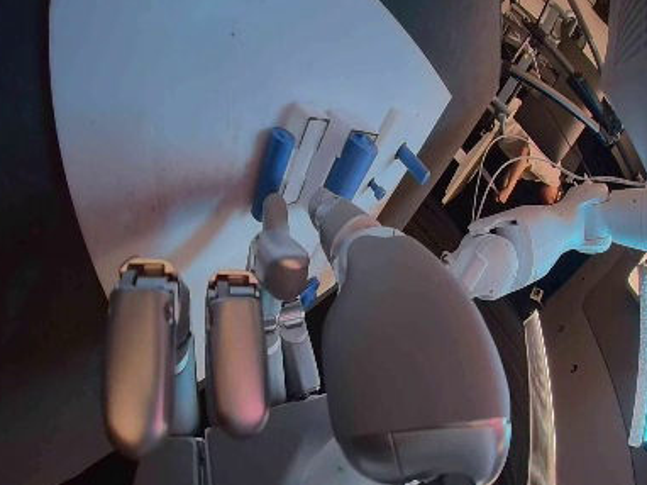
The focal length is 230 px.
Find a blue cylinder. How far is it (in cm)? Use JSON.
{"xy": [359, 151], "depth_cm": 14.1}
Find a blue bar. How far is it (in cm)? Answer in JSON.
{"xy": [420, 173], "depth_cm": 22.8}
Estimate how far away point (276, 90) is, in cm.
10.0
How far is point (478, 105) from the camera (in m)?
0.417
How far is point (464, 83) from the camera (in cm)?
27.3
